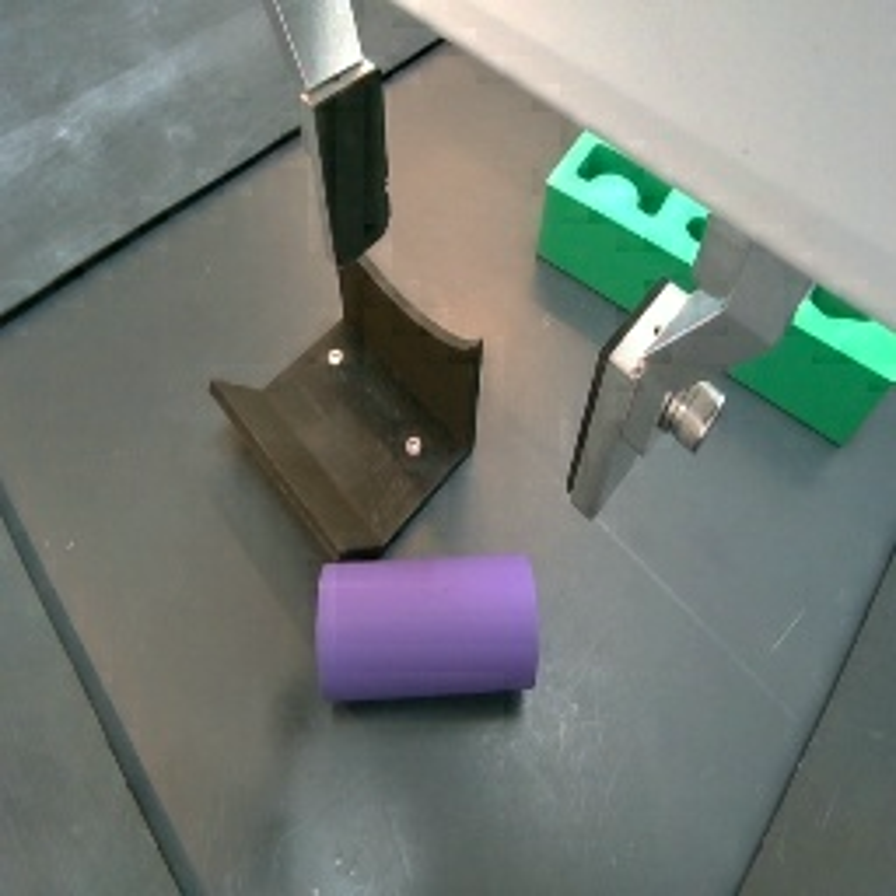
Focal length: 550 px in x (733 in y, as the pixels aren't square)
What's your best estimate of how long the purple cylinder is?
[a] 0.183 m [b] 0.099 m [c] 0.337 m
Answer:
[b] 0.099 m
